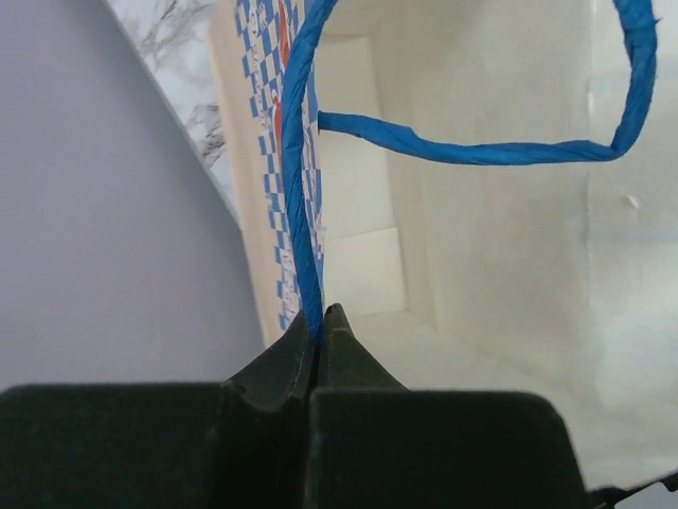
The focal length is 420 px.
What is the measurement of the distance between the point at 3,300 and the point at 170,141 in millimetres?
236

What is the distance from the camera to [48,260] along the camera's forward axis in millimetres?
399

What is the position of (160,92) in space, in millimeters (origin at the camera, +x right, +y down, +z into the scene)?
(-213, -196, 483)

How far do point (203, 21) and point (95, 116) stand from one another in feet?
0.507

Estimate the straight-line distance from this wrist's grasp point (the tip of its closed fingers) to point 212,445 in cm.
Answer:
11.5

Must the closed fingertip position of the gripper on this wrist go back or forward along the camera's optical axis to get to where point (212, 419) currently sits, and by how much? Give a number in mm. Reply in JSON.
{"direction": "back", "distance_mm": 115}

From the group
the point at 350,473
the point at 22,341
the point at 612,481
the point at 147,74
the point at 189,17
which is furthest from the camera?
the point at 147,74

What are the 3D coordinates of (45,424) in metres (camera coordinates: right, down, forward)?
(-0.023, 0.013, 0.032)

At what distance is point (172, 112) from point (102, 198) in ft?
0.432

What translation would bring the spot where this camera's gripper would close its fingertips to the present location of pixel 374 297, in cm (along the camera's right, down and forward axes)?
(4.0, 2.0, 27.6)

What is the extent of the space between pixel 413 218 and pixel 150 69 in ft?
1.142

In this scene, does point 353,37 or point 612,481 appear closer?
point 612,481

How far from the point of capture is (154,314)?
1.448ft

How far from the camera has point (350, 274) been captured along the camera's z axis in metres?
0.423

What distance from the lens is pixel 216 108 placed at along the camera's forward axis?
18.05 inches

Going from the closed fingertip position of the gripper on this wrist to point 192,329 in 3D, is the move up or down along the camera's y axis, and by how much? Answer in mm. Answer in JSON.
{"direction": "down", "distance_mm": 59}

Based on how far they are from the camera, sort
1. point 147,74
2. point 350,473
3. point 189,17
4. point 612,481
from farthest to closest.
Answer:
point 147,74 → point 189,17 → point 612,481 → point 350,473

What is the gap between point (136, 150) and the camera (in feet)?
1.520

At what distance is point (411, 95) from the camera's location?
37.9cm

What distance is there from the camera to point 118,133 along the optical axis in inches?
17.94

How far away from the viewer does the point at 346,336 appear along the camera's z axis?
0.354ft

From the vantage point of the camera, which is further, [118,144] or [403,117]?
[118,144]

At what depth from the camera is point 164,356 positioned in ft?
1.453

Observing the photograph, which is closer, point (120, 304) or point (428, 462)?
point (428, 462)

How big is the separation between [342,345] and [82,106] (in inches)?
18.54

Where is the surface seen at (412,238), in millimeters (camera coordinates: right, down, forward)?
(71, -22, 420)

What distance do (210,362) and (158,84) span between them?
326 mm
